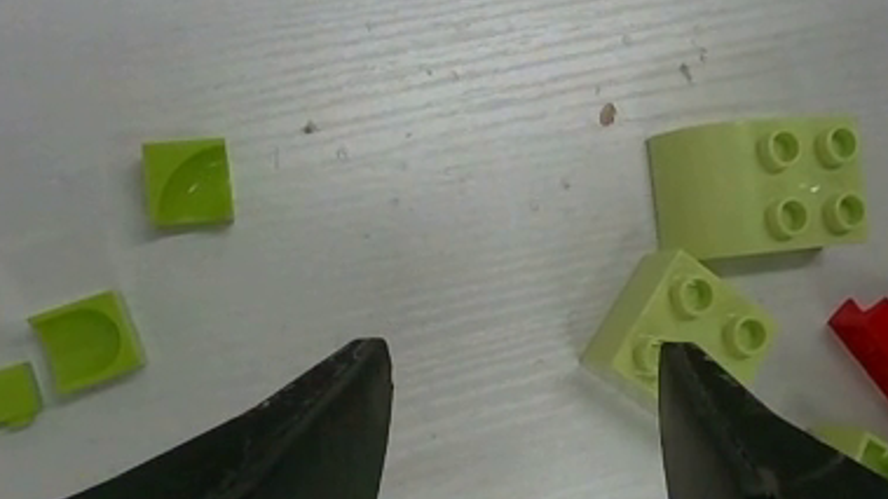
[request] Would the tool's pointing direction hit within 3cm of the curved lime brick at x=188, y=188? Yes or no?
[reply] No
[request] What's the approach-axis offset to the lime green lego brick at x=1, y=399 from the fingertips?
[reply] ~0.7cm
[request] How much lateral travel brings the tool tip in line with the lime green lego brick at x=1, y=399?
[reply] Left: 10.3cm
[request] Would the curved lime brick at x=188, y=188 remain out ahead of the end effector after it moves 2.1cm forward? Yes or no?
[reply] Yes
